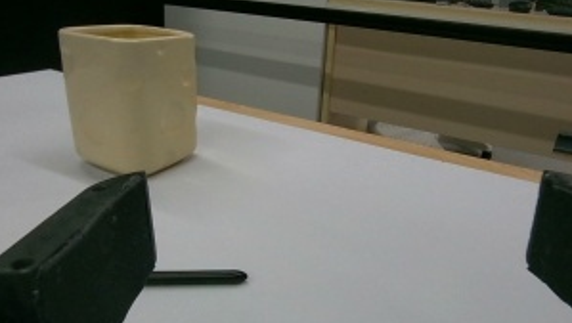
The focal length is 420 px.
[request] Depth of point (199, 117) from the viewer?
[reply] The camera is 49.4cm from point (199, 117).
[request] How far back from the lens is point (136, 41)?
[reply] Its depth is about 29.3cm.
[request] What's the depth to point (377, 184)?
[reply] It's 35.2cm away.
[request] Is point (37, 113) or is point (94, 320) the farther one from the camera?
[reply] Point (37, 113) is the more distant one.
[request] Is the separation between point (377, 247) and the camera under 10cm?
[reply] No
